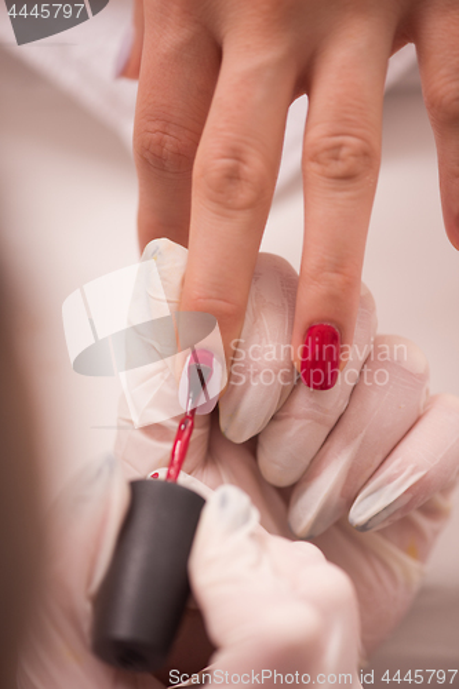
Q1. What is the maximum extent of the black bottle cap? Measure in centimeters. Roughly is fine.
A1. about 3 cm

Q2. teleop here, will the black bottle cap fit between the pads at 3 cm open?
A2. yes

